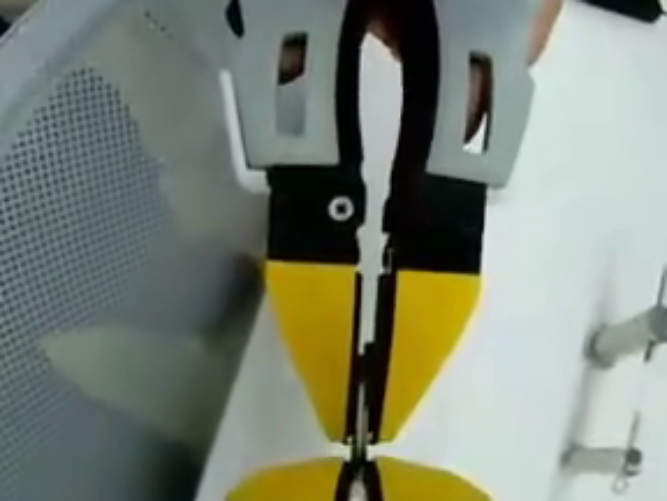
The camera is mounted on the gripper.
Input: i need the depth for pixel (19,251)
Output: 183 mm
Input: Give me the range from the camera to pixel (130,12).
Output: 192 mm
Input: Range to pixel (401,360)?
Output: 112 mm
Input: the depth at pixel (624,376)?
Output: 246 mm
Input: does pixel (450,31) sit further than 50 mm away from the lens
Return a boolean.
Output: true
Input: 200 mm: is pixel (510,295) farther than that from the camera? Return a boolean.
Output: true
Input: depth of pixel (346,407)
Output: 113 mm
